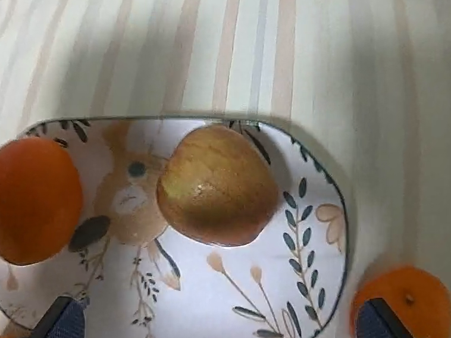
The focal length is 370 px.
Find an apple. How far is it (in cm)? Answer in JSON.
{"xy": [219, 186], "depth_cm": 18.3}
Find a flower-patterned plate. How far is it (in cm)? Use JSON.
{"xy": [250, 332], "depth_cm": 22.0}
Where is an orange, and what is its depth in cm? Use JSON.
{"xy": [412, 302], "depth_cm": 17.0}
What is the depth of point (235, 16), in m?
0.273
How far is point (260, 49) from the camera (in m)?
0.264
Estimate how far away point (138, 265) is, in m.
0.247
